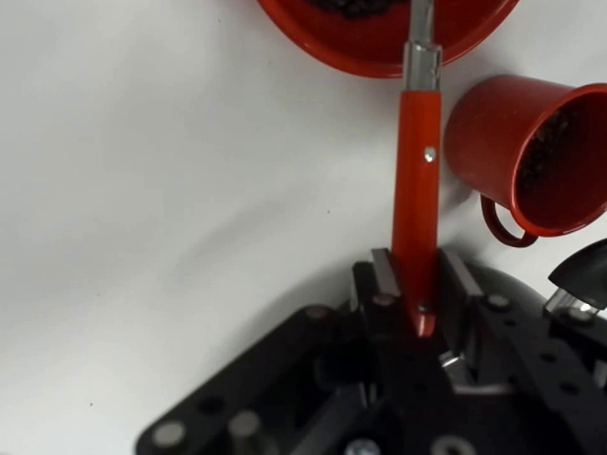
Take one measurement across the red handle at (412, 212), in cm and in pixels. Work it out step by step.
Real size ≈ 1.5 cm
Edges: (393, 212), (436, 213)
Size in the image = √((436 - 393)² + (213 - 212)²) = 43 px
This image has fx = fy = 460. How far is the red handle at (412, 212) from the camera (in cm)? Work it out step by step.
Distance = focal length × real size / size in the image = 460 × 1.5 / 43 = 16.0 cm
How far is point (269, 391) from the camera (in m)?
0.092
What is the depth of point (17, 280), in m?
0.274
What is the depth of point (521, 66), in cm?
31.9
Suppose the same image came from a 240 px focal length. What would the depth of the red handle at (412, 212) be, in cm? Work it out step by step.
Distance = focal length × real size / size in the image = 240 × 1.5 / 43 = 8.4 cm
